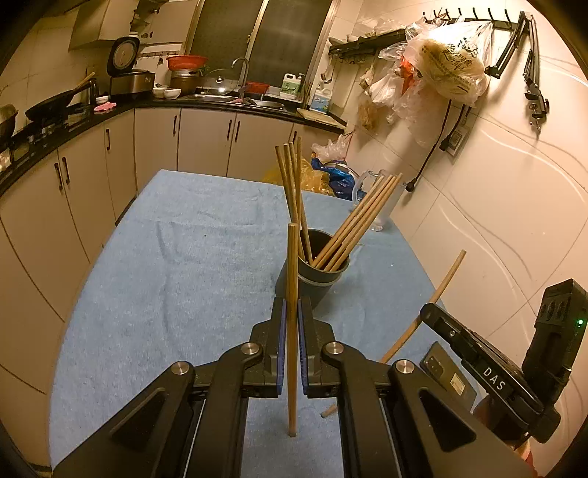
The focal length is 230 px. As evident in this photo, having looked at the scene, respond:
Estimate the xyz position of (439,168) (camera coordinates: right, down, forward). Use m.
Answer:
(0.496, -0.257, 0.613)

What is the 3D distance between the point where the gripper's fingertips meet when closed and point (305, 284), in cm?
15.9

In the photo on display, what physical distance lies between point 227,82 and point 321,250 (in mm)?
1862

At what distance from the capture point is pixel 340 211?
608 mm

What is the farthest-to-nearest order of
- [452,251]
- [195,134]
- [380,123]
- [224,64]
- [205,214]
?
1. [224,64]
2. [195,134]
3. [380,123]
4. [452,251]
5. [205,214]

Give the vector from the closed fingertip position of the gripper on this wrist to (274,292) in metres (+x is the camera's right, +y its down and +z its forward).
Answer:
(-0.027, 0.039, 0.217)

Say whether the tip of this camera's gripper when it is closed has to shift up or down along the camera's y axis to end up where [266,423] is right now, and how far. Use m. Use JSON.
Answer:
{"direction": "down", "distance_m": 0.168}

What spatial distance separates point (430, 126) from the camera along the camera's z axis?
1.900ft

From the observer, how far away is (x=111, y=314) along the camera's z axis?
0.745 feet

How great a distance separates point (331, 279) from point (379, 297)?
0.569ft

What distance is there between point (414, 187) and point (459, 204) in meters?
0.22

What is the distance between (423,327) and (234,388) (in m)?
0.43

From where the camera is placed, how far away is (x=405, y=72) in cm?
60.4

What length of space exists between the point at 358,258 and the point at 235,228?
26.2 cm

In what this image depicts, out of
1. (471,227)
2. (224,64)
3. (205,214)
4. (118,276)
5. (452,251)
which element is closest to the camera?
(118,276)

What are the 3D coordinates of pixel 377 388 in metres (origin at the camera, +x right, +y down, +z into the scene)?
(0.030, 0.050, 0.064)

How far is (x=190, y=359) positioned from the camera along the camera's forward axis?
231 mm

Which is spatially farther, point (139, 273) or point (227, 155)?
point (227, 155)

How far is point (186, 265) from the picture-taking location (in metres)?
0.33

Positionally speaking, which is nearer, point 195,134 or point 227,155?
point 195,134

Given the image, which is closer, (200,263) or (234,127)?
(200,263)

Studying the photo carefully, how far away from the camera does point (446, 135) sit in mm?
555

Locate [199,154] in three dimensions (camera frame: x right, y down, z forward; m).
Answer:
(-0.621, -0.609, 1.350)

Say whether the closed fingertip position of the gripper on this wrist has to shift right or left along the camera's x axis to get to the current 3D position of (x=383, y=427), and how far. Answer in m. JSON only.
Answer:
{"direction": "right", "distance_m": 0.025}

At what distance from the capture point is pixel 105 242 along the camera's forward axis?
106.4cm

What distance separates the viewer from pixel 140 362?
0.663 feet

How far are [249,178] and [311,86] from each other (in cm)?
94.1
